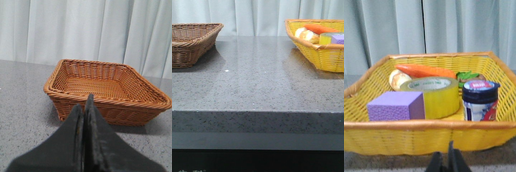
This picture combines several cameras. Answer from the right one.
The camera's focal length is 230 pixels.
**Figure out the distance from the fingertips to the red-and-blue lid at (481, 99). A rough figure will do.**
7 in

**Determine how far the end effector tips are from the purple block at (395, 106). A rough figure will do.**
7 in

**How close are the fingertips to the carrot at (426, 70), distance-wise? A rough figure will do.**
16 in

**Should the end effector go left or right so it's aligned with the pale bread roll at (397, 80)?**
left

